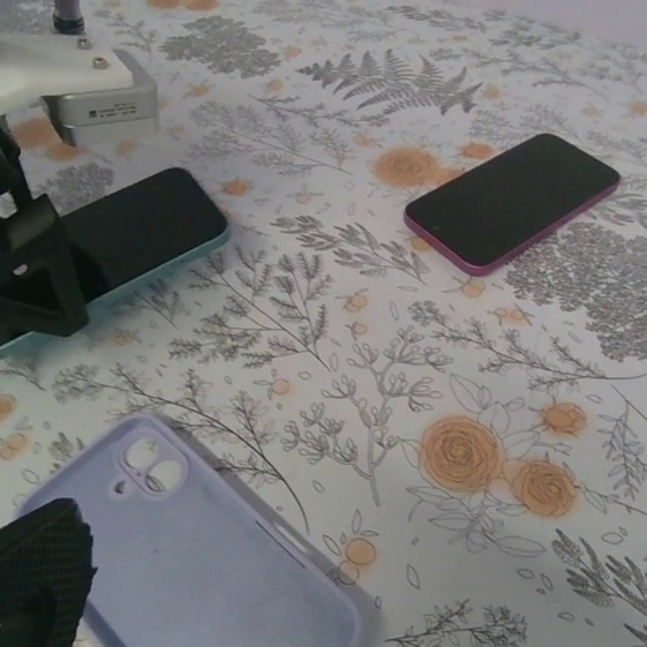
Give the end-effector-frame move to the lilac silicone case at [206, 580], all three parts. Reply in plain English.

Move the gripper 0.070 metres to the left, 0.124 metres down and 0.097 metres forward.

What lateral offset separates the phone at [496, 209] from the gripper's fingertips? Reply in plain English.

Probably 0.072 metres to the right.

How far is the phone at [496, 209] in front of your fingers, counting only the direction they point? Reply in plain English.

Looks like 0.293 metres.

